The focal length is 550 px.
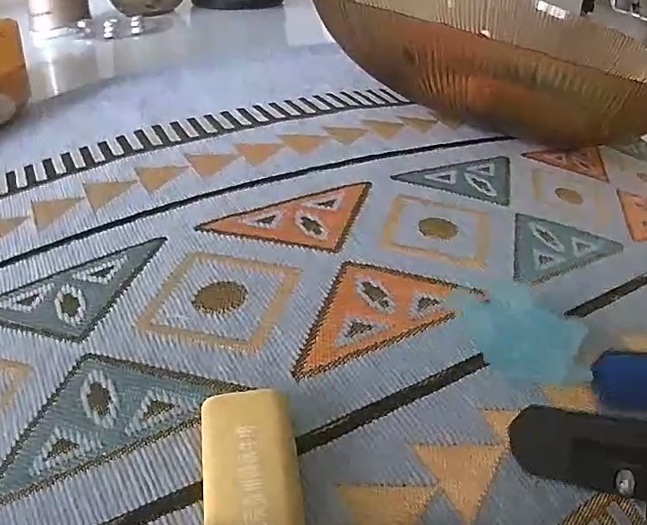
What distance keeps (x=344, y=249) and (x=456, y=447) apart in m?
0.094

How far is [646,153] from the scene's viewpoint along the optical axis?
0.372 meters

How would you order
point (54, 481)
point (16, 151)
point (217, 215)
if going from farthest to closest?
point (16, 151), point (217, 215), point (54, 481)

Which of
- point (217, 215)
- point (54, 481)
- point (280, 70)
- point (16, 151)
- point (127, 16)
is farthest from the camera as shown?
point (127, 16)

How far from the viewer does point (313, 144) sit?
29.0 centimetres

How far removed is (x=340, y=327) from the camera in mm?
181

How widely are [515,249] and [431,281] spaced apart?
52mm

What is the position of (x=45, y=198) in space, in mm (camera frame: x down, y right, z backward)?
(-36, -128, -237)

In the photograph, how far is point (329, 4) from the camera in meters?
0.298

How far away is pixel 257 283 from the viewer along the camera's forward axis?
19.5 centimetres

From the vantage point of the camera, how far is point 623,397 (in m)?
0.157

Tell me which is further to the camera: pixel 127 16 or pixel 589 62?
pixel 127 16

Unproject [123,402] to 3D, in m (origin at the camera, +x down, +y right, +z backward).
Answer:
(0.039, -0.058, -0.148)

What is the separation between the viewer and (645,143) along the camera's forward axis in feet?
1.278

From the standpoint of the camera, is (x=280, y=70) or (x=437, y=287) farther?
(x=280, y=70)

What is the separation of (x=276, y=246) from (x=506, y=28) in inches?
14.01

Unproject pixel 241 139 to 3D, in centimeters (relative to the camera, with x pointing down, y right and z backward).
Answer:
(-6.7, -4.2, -28.9)

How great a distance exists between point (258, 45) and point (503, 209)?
0.288 m

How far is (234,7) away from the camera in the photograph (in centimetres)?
58.9

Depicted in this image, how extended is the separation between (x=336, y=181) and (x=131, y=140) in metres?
0.115

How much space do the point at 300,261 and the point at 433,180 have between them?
0.324 feet

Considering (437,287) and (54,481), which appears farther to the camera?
(437,287)

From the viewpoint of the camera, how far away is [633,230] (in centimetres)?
26.7
